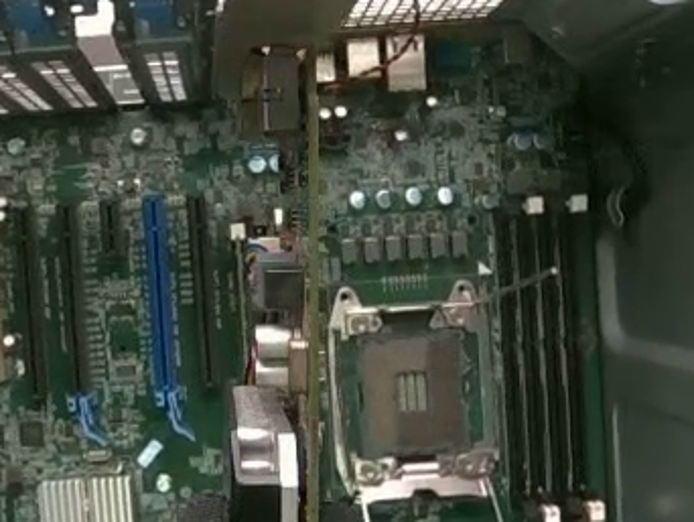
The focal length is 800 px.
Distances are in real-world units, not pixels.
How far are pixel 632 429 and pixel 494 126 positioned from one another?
15.2 cm

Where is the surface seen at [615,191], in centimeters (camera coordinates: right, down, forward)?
(11.9, -3.1, 37.9)

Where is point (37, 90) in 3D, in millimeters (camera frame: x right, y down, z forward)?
(-127, -70, 315)

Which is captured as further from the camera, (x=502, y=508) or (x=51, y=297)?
(x=502, y=508)

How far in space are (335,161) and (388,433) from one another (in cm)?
13.1

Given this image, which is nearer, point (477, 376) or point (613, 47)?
point (613, 47)

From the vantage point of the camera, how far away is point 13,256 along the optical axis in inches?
14.16

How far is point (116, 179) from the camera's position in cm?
36.8

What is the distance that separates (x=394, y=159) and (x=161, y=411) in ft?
0.533

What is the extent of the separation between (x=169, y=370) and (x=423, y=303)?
0.123 m

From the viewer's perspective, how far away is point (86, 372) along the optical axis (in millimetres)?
363

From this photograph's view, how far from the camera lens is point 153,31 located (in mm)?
264

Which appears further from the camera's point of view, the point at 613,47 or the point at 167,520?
the point at 167,520

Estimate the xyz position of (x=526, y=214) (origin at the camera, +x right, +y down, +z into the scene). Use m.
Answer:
(0.080, -0.021, 0.382)

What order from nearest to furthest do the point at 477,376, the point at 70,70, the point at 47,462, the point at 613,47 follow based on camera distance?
the point at 70,70, the point at 613,47, the point at 47,462, the point at 477,376

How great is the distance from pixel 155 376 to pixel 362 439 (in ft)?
0.335

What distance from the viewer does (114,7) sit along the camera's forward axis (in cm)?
26.3

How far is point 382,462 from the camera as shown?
15.02 inches

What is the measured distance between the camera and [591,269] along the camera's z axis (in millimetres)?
400

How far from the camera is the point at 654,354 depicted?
1.184 ft

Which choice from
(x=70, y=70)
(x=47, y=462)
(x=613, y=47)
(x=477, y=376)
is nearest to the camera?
(x=70, y=70)

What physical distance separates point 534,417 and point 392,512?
81mm

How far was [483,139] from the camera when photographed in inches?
15.49
